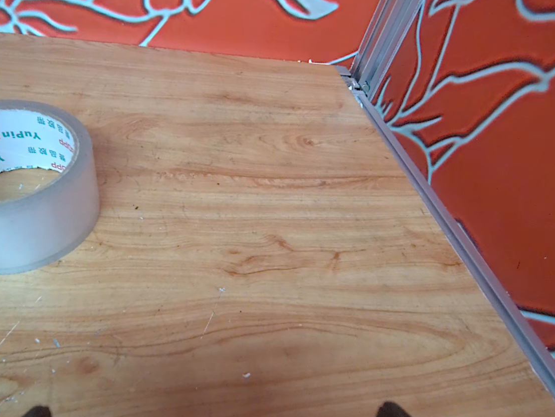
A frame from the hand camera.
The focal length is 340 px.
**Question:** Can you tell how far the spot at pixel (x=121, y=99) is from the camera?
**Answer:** Roughly 30.9 centimeters

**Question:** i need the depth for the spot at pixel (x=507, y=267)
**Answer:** Roughly 31.7 centimeters

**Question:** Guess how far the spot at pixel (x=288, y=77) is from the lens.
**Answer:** Roughly 43.7 centimeters

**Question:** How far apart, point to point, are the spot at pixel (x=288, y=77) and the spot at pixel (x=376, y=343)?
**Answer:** Roughly 32.2 centimeters

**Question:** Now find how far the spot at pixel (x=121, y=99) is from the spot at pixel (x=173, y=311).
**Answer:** Roughly 21.8 centimeters

